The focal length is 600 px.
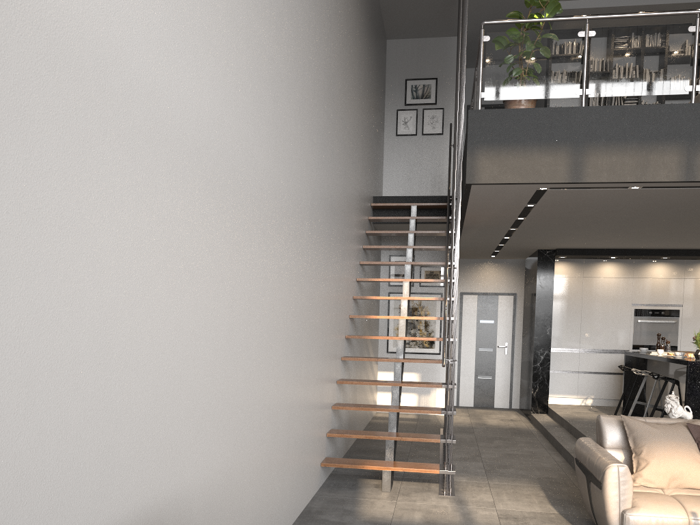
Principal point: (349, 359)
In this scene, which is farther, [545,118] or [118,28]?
[545,118]

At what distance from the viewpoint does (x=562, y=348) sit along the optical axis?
31.1 feet

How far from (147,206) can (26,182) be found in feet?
2.02

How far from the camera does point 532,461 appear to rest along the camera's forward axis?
21.5 ft

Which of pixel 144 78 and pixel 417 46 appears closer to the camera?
pixel 144 78

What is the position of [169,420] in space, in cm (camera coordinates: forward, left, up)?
(231, 70, -23)

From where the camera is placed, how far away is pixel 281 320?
386 centimetres

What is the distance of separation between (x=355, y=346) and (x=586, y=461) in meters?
3.49

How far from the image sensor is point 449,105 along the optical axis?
940 centimetres

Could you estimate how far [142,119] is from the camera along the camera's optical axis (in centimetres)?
203

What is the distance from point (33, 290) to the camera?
1520mm

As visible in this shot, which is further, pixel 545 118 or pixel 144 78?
pixel 545 118

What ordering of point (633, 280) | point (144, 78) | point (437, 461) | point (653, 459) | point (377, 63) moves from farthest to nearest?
point (633, 280), point (377, 63), point (437, 461), point (653, 459), point (144, 78)

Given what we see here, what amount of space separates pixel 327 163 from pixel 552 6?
2.23 m

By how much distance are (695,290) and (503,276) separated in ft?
9.76

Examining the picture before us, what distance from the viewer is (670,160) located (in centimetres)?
472

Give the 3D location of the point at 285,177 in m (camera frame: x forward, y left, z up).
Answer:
(3.84, 0.41, 1.17)

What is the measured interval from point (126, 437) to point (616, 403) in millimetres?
8937

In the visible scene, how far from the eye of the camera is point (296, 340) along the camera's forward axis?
14.0 ft

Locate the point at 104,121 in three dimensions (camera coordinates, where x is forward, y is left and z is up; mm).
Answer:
(1807, 742, 720)

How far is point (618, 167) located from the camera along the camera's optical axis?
479 cm

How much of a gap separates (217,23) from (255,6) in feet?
2.07

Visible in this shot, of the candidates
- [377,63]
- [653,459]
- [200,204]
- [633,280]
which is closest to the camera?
[200,204]
